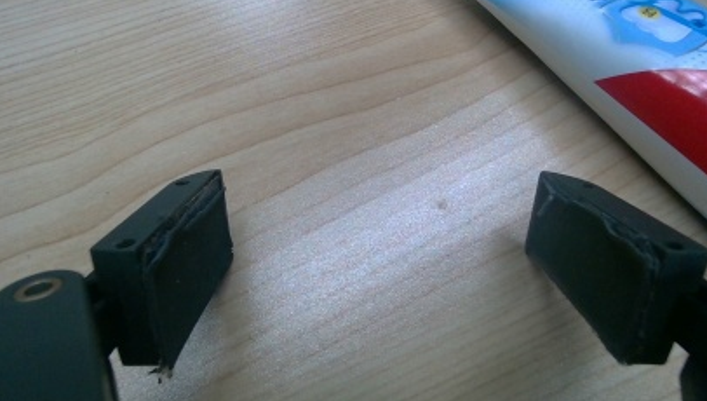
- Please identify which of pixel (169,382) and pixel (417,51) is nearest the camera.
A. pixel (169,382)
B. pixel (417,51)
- A
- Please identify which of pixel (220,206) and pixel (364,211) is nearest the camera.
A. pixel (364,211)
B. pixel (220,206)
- B
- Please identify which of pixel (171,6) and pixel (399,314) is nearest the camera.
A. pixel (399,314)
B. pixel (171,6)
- A
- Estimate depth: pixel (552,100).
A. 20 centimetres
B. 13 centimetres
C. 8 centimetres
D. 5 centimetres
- B
